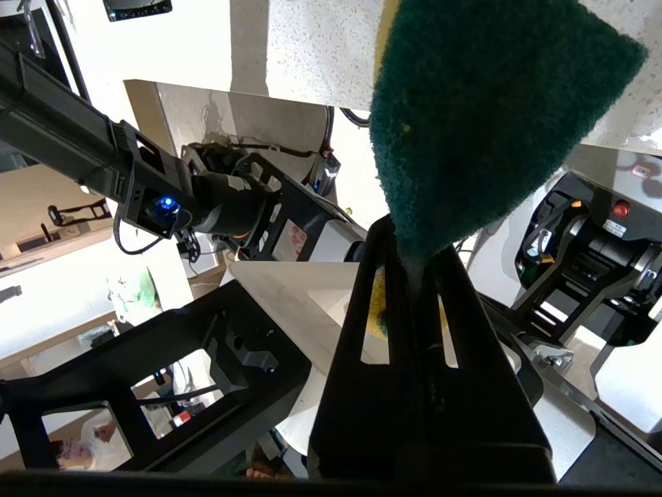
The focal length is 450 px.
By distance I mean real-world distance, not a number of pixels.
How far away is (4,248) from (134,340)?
3.153m

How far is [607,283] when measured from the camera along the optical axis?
2.850 ft

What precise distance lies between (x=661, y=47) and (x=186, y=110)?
301.0 centimetres

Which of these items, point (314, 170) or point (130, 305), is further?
point (314, 170)

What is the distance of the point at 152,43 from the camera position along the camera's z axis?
0.745 meters

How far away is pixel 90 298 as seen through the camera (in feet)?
10.167

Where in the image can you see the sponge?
(480,117)

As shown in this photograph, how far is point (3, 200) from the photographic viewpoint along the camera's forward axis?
2.687 metres

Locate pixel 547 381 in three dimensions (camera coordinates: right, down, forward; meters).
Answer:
(0.195, 0.120, 0.385)

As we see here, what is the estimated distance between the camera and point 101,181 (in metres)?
0.462

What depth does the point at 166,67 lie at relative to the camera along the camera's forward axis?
2.425ft

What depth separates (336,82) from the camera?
420mm

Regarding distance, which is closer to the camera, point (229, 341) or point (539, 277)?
point (229, 341)

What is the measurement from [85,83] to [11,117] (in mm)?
957

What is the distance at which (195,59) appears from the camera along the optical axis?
643mm

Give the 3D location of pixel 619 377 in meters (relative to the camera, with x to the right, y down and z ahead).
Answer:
(0.646, 0.290, 0.941)

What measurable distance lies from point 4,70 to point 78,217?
2.953 m

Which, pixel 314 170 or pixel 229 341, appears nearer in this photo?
pixel 229 341
